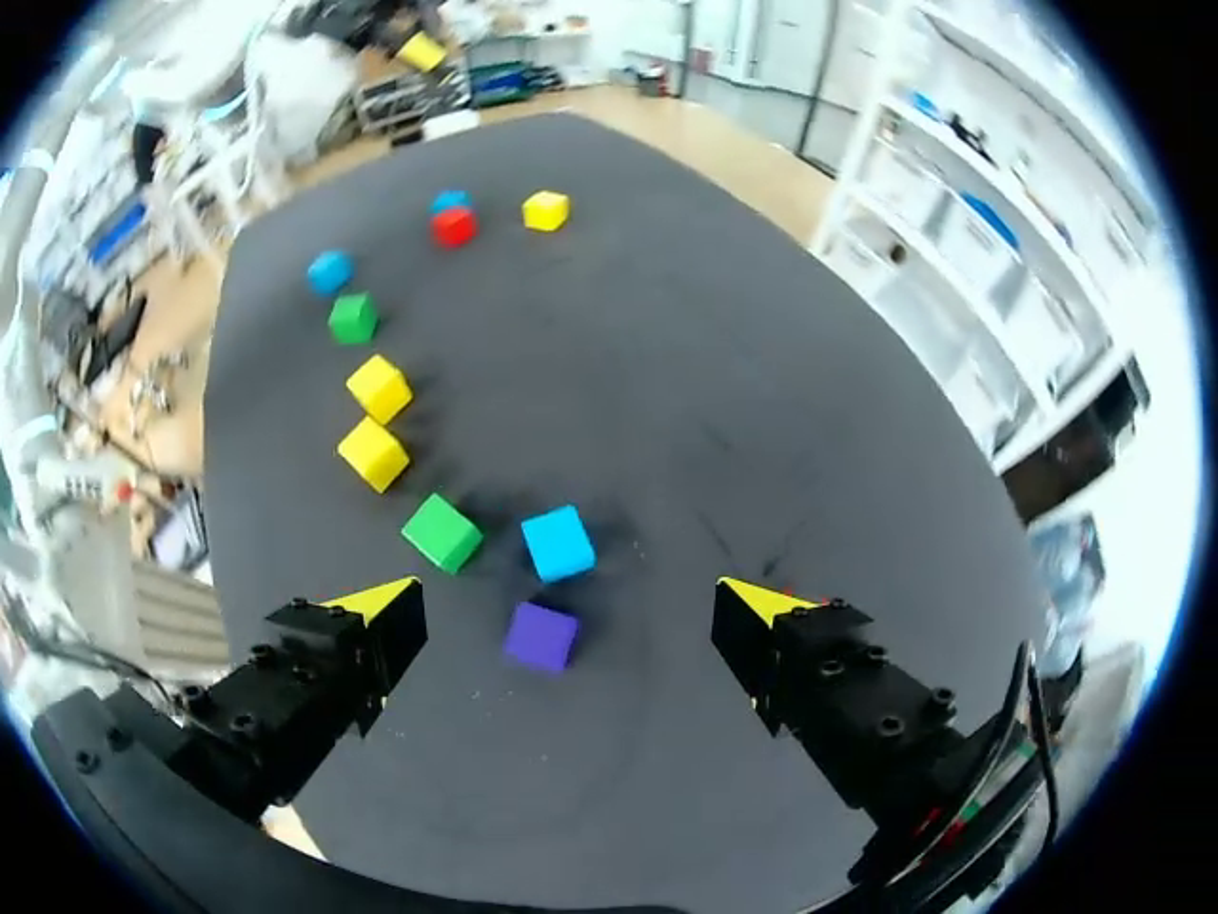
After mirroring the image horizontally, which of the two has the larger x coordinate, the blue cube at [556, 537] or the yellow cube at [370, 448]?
The yellow cube.
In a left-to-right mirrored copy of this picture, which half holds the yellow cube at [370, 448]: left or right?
Right.
